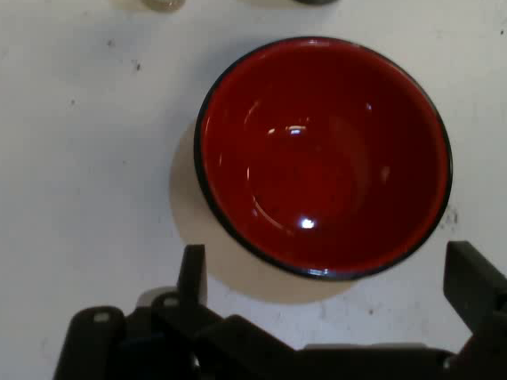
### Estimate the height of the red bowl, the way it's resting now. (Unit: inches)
2.3

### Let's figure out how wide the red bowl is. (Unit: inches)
6.2

